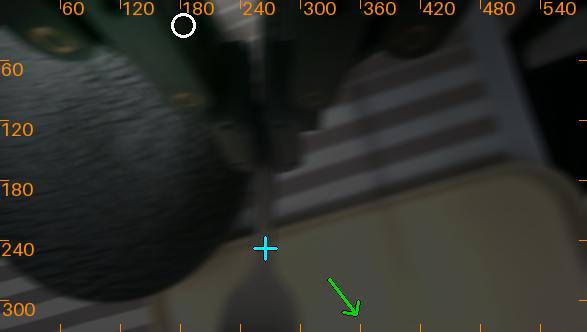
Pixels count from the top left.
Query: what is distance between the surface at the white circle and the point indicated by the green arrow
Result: 0.192 m
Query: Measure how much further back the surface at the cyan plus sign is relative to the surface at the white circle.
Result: 0.040 m
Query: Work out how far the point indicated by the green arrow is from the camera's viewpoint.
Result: 0.192 m
